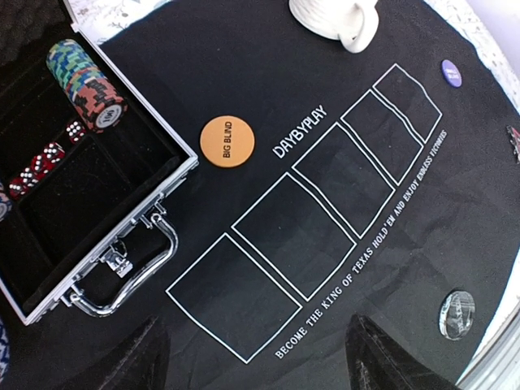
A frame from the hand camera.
The left/right displacement of the orange disc located at column 226, row 137 relative to the tool tip is 3 cm to the left.
The axial distance from the jaws to the orange disc located at column 226, row 137 is 18 cm.
In the gripper's camera frame, the direction toward the orange disc located at column 226, row 137 is up.
